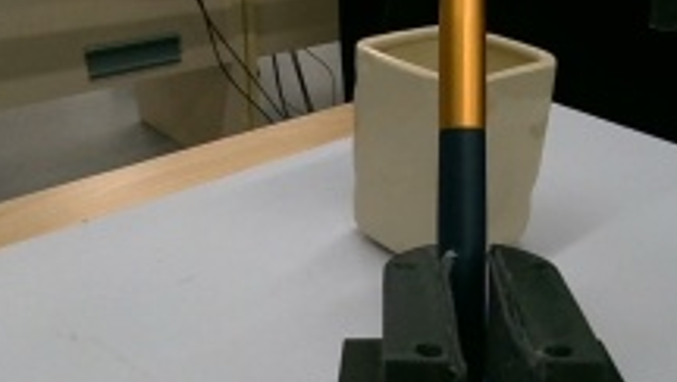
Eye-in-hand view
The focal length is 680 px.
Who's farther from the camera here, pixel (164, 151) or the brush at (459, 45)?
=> pixel (164, 151)
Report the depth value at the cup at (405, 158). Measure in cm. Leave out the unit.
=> 33
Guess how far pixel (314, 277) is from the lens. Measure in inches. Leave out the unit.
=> 14
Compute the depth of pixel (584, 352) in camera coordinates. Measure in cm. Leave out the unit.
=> 7
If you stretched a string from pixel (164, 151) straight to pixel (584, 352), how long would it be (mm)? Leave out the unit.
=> 1955
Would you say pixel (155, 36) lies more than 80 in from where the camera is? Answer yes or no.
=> no
